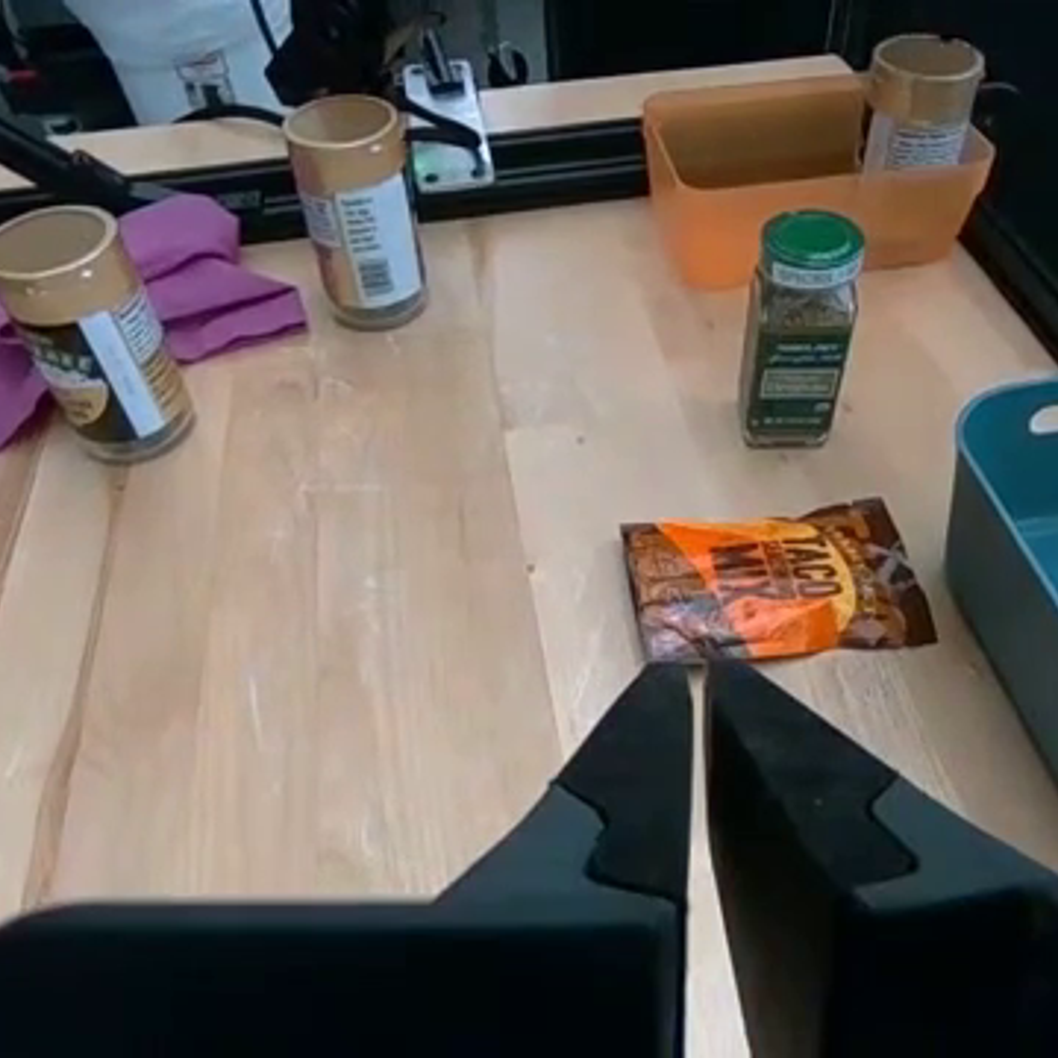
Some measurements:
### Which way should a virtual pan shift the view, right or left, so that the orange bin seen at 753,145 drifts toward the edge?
left

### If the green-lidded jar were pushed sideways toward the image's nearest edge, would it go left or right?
right

